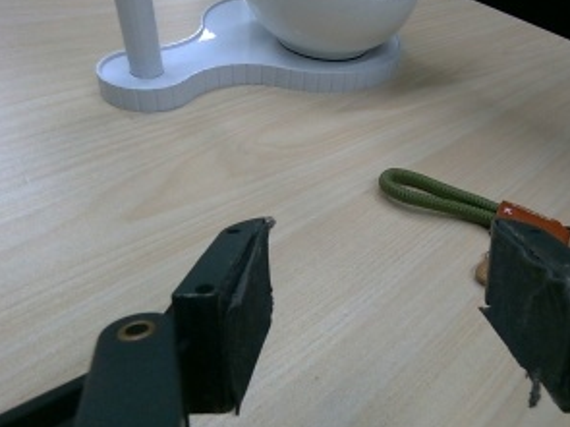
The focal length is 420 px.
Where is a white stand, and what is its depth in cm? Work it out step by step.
Location: (232, 55)
Edges: (127, 48), (393, 71)
Apparent size = √((393 - 127)² + (71 - 48)²) = 267 px
True size ≈ 19.0 cm
Depth = focal length · true size / apparent size = 420 · 19.0 / 267 = 29.9 cm
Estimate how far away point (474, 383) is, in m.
0.161
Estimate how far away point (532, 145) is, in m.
0.301
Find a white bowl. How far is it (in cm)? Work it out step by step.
Location: (329, 22)
Edges: (259, 23), (402, 23)
Apparent size = 402 - 259 = 143 px
True size ≈ 10.1 cm
Depth = focal length · true size / apparent size = 420 · 10.1 / 143 = 29.7 cm
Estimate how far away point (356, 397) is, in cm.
15.0
